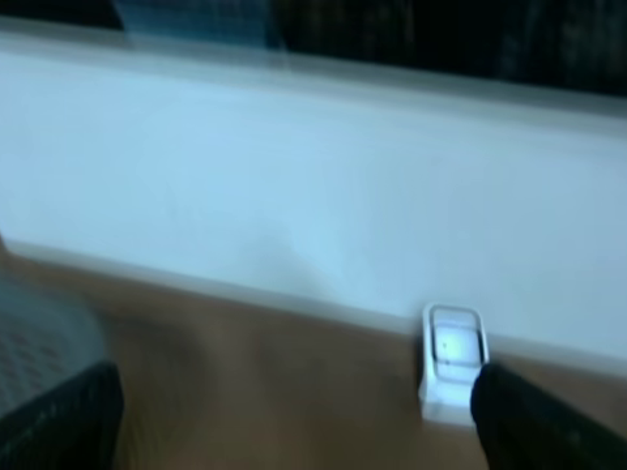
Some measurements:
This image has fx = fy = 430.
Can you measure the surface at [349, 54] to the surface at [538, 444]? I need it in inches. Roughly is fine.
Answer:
approximately 19 inches
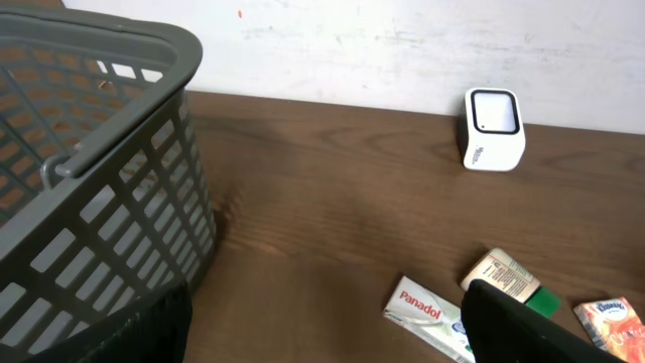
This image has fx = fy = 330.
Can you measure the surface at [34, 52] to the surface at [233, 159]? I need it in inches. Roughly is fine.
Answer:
approximately 11 inches
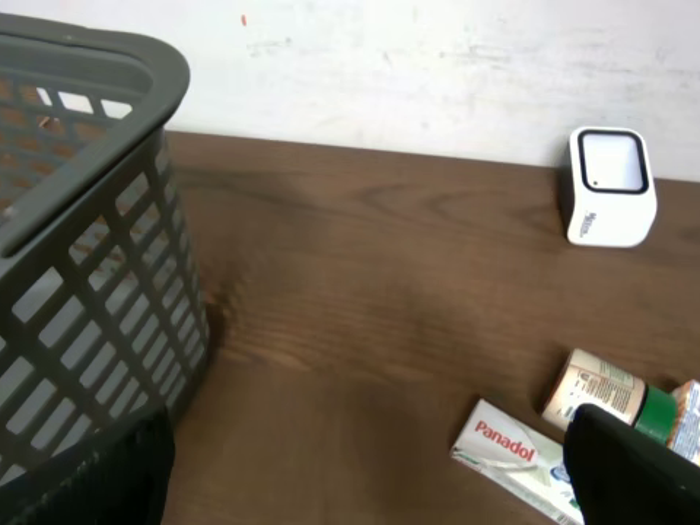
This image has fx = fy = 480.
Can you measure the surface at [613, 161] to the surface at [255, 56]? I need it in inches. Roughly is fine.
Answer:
approximately 17 inches
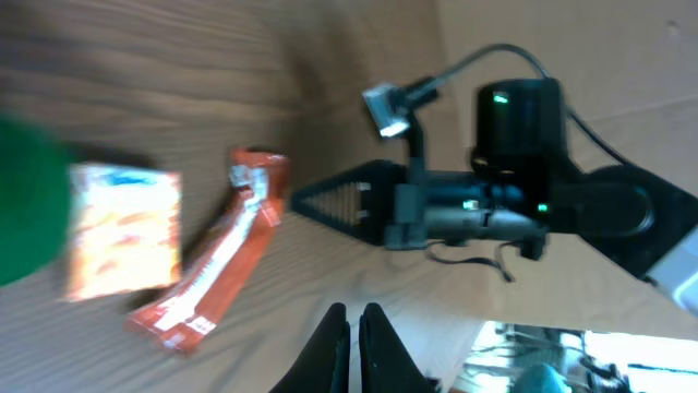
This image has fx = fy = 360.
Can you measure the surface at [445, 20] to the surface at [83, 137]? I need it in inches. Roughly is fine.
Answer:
approximately 28 inches
